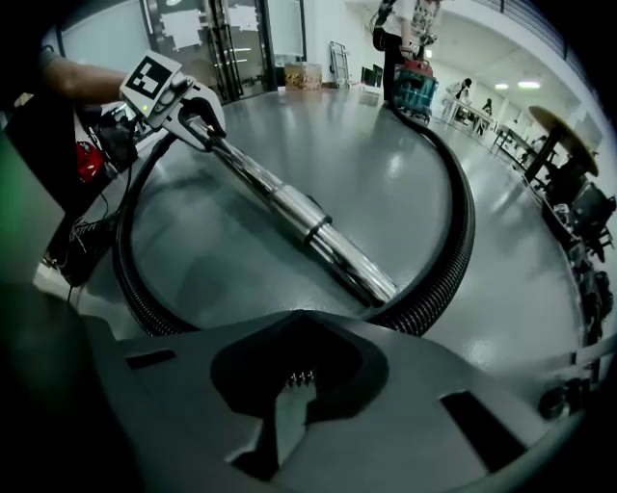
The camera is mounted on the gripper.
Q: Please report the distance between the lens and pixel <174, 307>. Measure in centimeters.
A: Somewhere near 13.4 centimeters.
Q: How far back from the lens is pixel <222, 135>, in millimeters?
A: Pixel <222, 135> sits about 228 millimeters away.
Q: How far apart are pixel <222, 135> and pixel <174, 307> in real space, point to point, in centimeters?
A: About 30.6 centimeters.
